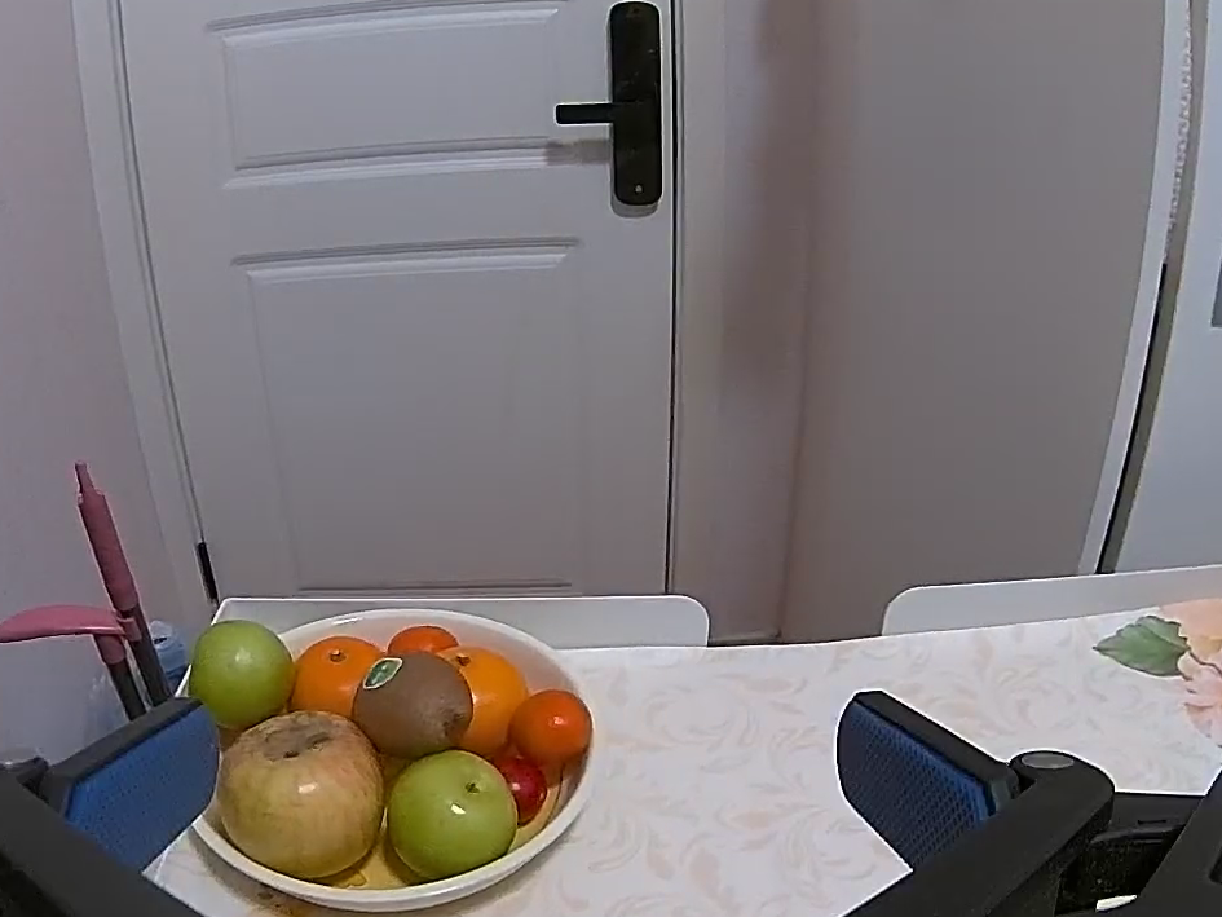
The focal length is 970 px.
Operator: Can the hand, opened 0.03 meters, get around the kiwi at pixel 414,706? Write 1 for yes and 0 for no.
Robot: 0
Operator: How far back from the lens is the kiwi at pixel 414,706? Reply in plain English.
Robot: In this image, the depth of the kiwi at pixel 414,706 is roughly 38.9 centimeters.
